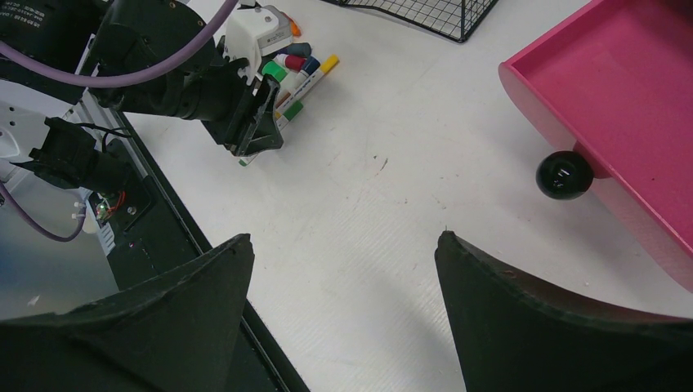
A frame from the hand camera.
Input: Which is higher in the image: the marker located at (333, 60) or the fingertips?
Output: The marker located at (333, 60)
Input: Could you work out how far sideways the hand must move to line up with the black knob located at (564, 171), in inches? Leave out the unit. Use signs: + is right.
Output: 5.0
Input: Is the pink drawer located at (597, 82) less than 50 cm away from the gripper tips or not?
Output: Yes
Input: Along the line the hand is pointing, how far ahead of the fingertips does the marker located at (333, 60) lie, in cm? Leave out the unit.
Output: 38.8
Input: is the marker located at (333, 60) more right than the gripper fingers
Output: No
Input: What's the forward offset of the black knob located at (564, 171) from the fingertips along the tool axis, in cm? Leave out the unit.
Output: 6.1
